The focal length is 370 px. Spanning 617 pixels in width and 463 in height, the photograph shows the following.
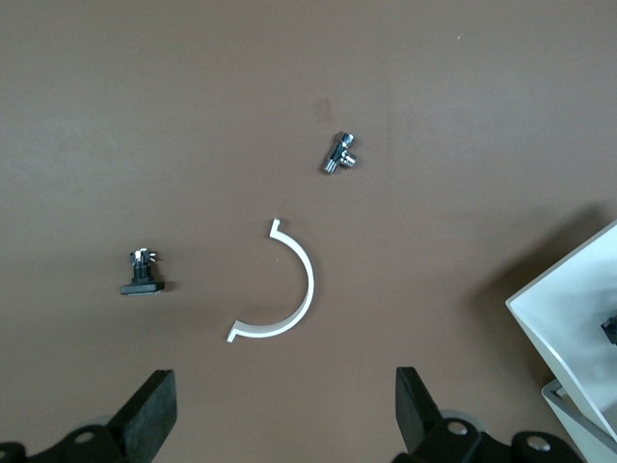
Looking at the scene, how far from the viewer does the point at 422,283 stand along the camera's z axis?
1.874ft

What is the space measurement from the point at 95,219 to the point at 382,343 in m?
0.465

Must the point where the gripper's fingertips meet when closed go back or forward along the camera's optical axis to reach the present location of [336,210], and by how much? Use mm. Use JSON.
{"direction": "forward", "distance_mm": 384}

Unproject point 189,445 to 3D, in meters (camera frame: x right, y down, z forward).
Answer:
(-0.196, 0.336, 0.595)

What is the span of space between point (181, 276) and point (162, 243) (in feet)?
0.182

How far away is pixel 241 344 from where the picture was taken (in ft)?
1.880

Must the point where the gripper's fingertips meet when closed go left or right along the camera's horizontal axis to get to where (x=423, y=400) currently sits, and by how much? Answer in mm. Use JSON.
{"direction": "right", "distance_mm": 47}

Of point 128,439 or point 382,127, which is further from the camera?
point 382,127

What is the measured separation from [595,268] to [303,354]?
44.1 cm

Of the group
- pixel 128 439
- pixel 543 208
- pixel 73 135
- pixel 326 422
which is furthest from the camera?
pixel 326 422

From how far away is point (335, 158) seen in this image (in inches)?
20.64

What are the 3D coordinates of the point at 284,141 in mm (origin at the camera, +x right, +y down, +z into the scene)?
(-38, -134, 530)

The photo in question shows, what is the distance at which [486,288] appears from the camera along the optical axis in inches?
22.75

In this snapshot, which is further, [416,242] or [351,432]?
[351,432]

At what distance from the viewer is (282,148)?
53.1 cm

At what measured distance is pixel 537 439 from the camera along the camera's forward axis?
0.314 ft

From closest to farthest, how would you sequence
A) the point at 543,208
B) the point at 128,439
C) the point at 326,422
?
the point at 128,439
the point at 543,208
the point at 326,422

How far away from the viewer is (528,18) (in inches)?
20.41

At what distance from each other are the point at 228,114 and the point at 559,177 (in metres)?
0.496

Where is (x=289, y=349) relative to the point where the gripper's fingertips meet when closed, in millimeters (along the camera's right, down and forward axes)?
(-23, 114, 413)

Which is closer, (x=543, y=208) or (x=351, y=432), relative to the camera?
(x=543, y=208)

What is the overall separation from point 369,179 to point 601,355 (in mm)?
458

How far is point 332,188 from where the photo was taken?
0.543m

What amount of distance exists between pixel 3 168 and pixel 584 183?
0.844 m

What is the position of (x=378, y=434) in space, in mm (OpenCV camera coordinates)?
(109, 325, 607)

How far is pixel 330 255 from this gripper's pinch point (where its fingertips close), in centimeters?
39.7

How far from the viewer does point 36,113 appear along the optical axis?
50.9 cm
